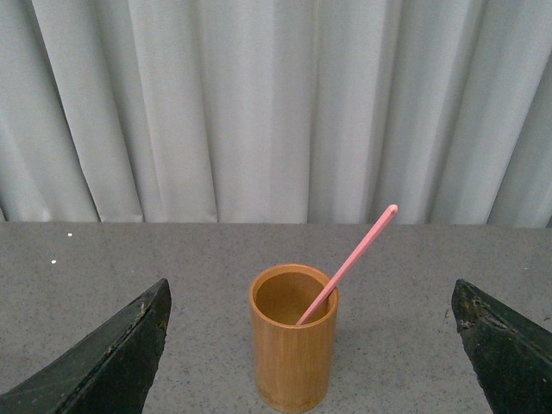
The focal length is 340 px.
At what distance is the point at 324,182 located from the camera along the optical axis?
646 millimetres

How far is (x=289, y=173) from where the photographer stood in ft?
1.957

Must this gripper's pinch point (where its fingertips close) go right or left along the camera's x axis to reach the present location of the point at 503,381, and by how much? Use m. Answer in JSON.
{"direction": "right", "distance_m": 0.046}

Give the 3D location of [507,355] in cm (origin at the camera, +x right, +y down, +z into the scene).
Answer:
(5.4, 3.3, 7.9)

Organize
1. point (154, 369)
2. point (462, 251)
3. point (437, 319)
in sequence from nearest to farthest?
1. point (154, 369)
2. point (437, 319)
3. point (462, 251)

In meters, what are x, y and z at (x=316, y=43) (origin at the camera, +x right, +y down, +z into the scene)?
(0.062, -0.260, 0.530)

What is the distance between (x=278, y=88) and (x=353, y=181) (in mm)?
213

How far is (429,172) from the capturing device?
0.608m

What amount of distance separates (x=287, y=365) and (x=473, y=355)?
0.770ft

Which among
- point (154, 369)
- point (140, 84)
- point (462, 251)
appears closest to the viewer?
point (154, 369)

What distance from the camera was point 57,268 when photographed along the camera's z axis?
0.532 m

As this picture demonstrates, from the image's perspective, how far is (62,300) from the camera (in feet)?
1.560

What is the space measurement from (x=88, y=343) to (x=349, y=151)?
0.561 metres

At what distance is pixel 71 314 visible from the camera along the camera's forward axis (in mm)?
454

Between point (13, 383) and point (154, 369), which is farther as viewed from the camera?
point (13, 383)

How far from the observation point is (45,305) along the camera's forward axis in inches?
18.42

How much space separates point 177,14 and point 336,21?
0.753ft

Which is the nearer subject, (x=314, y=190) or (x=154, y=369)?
(x=154, y=369)

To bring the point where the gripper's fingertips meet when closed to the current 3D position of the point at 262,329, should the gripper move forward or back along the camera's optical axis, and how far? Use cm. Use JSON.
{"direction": "forward", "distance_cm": 18.8}

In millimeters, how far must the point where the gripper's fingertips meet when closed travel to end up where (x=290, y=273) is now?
232

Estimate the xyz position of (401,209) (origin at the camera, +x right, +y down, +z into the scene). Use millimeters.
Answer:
(244, -4, 668)

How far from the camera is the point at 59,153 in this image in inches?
22.67

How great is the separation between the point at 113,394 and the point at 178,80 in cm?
50.6

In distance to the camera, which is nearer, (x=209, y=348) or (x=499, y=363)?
(x=499, y=363)

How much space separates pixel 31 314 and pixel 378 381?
0.449 meters

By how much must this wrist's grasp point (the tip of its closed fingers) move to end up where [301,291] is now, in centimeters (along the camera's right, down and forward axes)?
(1.7, 5.7, 24.0)

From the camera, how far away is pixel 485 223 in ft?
2.162
